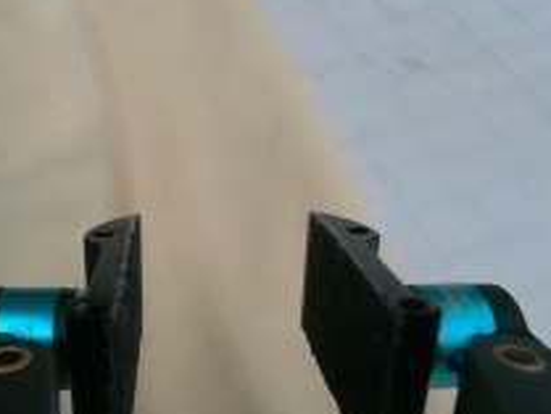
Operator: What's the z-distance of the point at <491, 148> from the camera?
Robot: 9.0 in
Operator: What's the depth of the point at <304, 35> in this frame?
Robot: 10.5 in
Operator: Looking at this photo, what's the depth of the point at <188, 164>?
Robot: 8.7 in
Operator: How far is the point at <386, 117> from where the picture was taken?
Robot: 9.3 in
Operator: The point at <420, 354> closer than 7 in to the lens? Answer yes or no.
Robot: yes
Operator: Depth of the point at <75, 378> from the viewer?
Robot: 2.8 in
